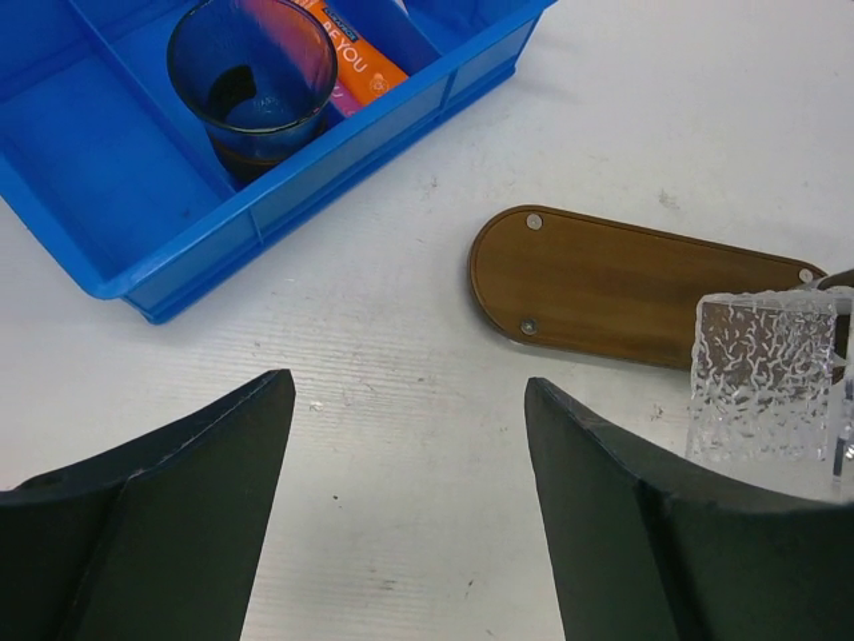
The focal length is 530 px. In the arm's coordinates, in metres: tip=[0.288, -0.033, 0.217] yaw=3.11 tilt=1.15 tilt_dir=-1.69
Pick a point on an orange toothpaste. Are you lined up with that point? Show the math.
Orange toothpaste: pixel (368, 74)
Spot straight below the gripper: (359, 430)
Offset right in the image ≈ -0.007 m
Offset up in the image ≈ 0.249 m
Image right, in the arm's axes = (cos(yaw), sin(yaw)) = (cos(3.11), sin(3.11)) = (-1.000, 0.032)
Image up, in the arm's axes = (-sin(yaw), cos(yaw)) = (-0.032, -1.000)
Move = offset right × image right + offset up × image up = -0.007 × (-1.000, 0.032) + 0.249 × (-0.032, -1.000) = (-0.001, -0.249) m
Goal = tip + move = (0.288, -0.033) + (-0.001, -0.249) = (0.287, -0.282) m
Length of the move = √((-0.001)² + (-0.249)²) = 0.249 m
Lined up (within 0.02 m)? 0.249 ≥ 0.02, so no
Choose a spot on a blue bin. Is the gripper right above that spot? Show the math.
Blue bin: pixel (114, 176)
Spot straight below the gripper: (359, 430)
Offset right in the image ≈ -0.170 m
Offset up in the image ≈ 0.160 m
Image right, in the arm's axes = (cos(yaw), sin(yaw)) = (cos(3.11), sin(3.11)) = (-1.000, 0.032)
Image up, in the arm's axes = (-sin(yaw), cos(yaw)) = (-0.032, -1.000)
Move = offset right × image right + offset up × image up = -0.170 × (-1.000, 0.032) + 0.160 × (-0.032, -1.000) = (0.165, -0.165) m
Goal = tip + move = (0.288, -0.033) + (0.165, -0.165) = (0.453, -0.198) m
Length of the move = √(0.165² + (-0.165)²) = 0.233 m
Lined up (within 0.02 m)? 0.233 ≥ 0.02, so no
